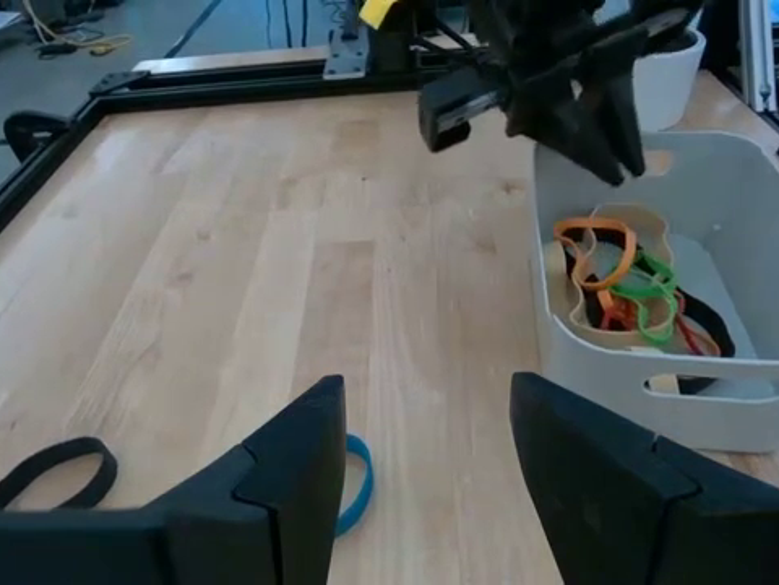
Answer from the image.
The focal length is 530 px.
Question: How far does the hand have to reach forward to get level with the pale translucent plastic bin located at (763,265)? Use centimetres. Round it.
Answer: 20 cm

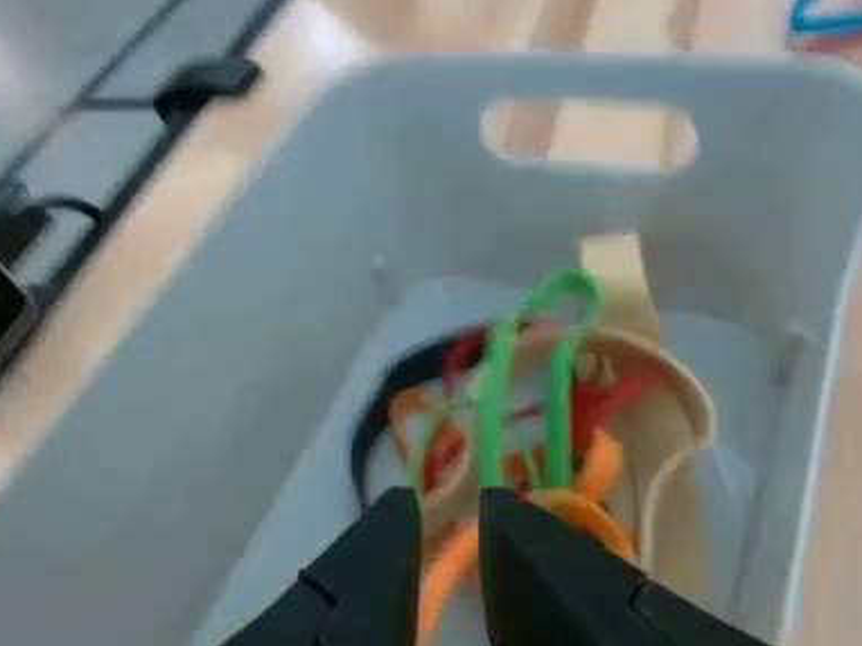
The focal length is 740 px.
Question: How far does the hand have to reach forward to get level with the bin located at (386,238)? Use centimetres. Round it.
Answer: 14 cm

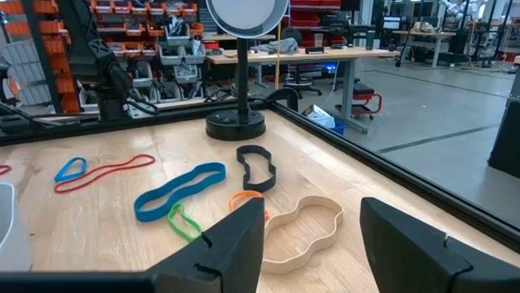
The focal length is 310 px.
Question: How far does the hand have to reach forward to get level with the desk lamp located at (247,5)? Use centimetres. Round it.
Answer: 41 cm

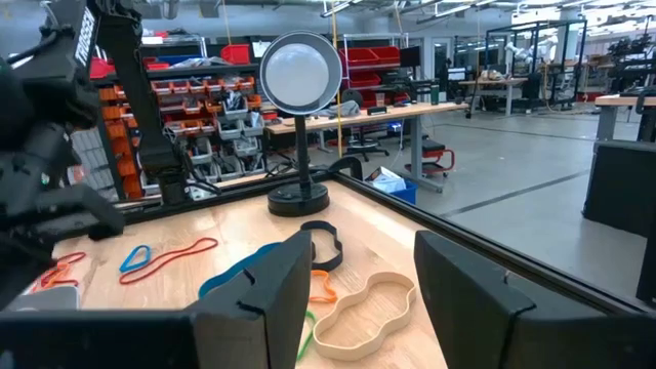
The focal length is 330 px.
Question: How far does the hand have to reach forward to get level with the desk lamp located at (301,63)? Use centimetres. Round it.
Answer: 43 cm

